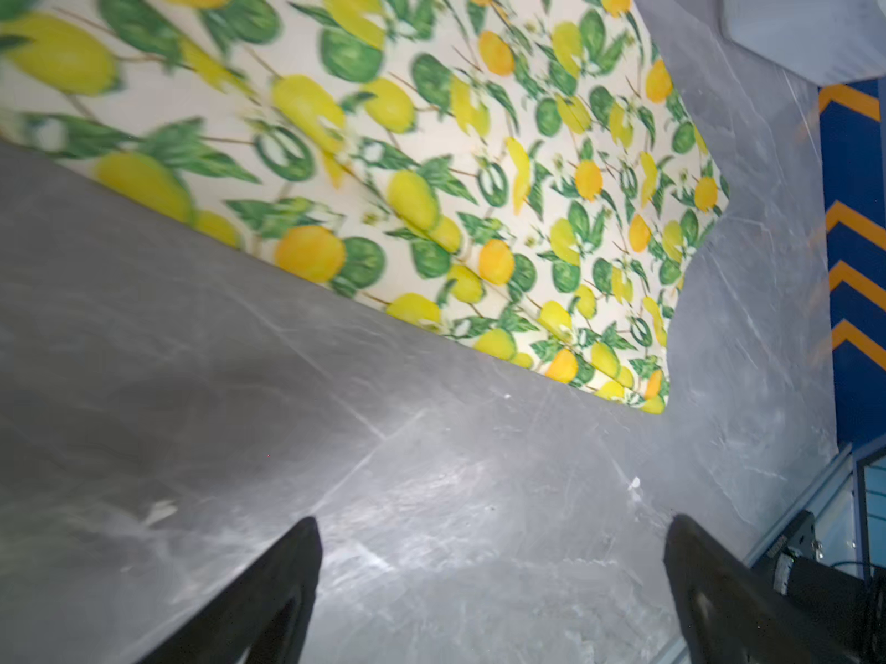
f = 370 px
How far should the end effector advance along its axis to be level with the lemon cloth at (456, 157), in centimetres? ~11.6 centimetres
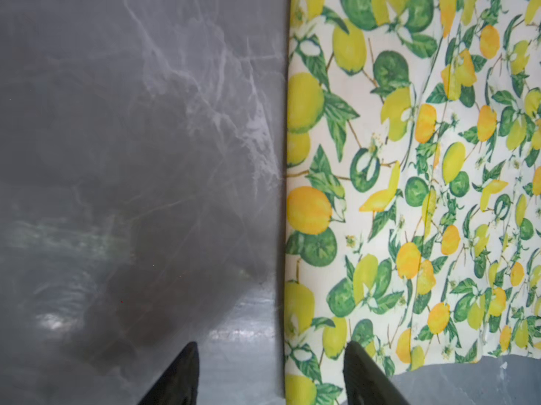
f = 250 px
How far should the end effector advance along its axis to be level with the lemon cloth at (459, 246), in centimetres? ~8.2 centimetres
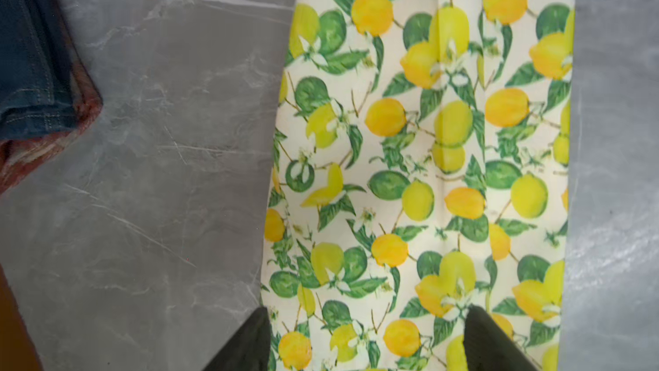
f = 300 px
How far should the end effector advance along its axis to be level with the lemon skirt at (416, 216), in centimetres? ~8.5 centimetres
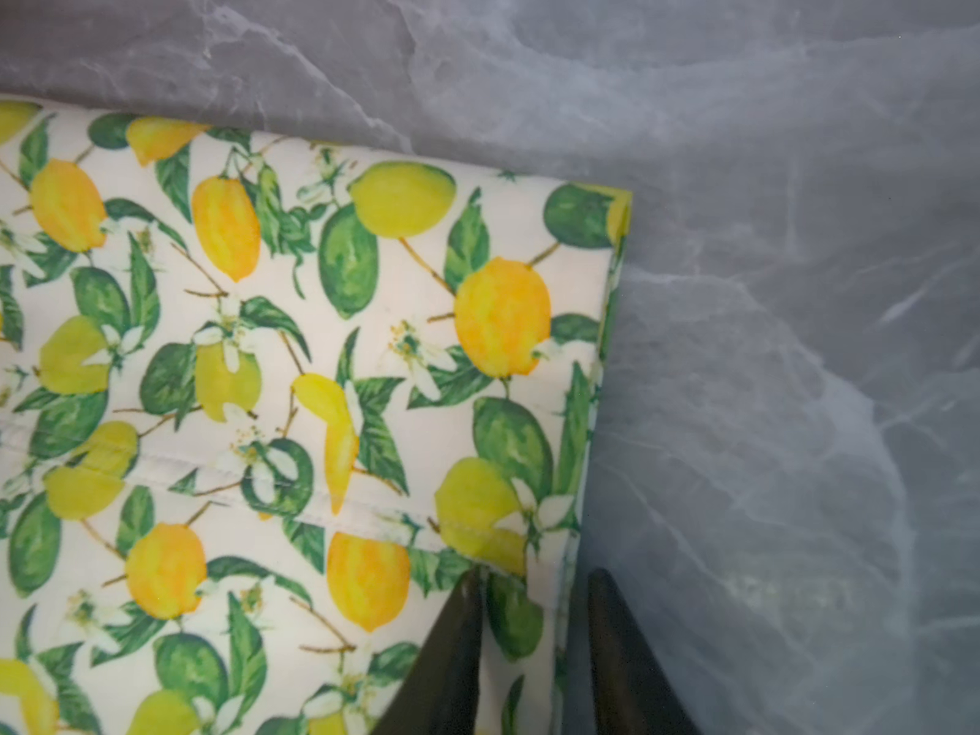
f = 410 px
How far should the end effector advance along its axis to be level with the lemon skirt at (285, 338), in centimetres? ~3.2 centimetres
